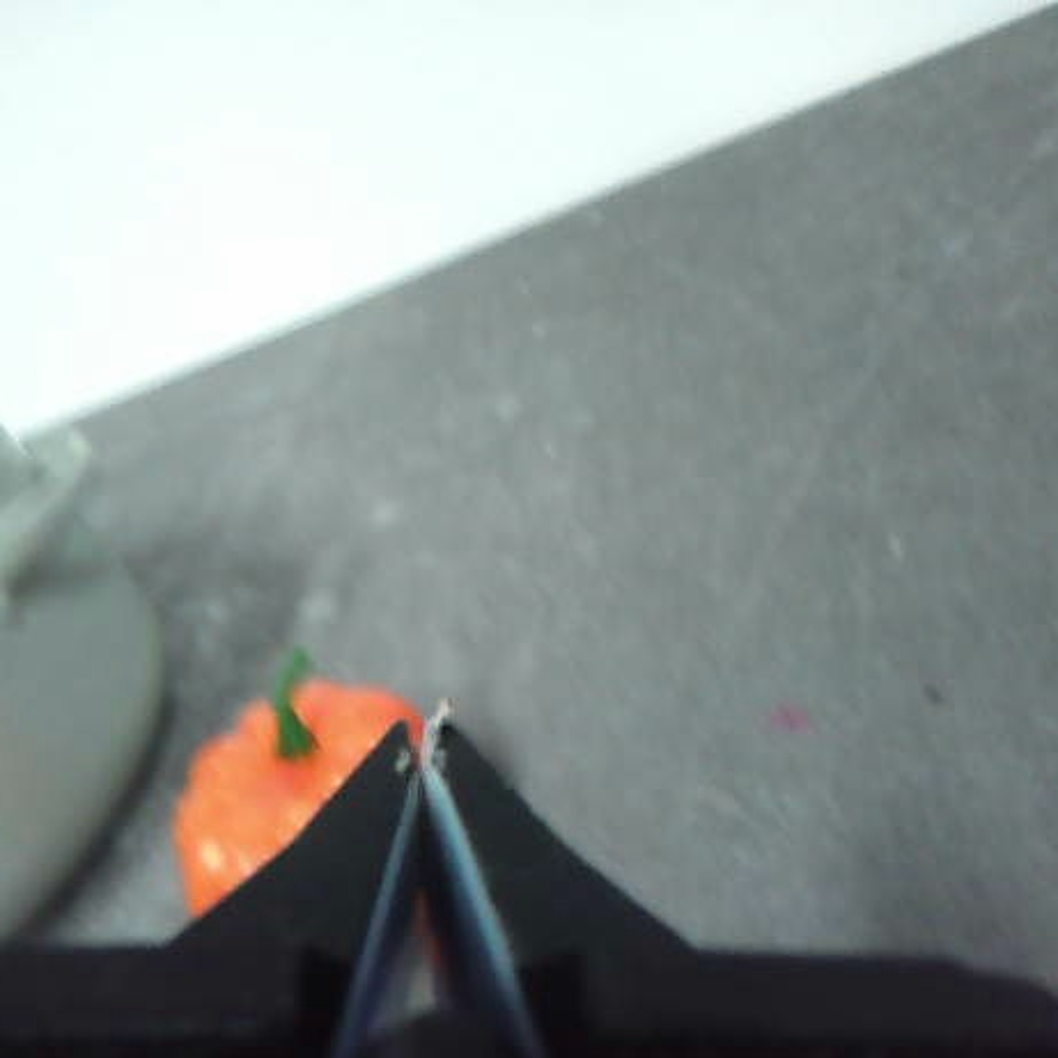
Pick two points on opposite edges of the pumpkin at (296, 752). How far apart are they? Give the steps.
Actual span ≈ 7.2 cm
Opposite edges: (175, 850), (379, 686)
Span in the image = √((379 - 175)² + (850 - 686)²) = 262 px
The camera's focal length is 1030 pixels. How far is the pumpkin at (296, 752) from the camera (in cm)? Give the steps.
Depth = focal length · actual span / span in the image = 1030 · 7.2 / 262 = 28.3 cm
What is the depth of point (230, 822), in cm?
27.7
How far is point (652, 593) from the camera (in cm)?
35.6
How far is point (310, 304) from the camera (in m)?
0.804
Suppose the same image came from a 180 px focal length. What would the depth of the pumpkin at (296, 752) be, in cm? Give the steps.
Depth = focal length · actual span / span in the image = 180 · 7.2 / 262 = 4.9 cm
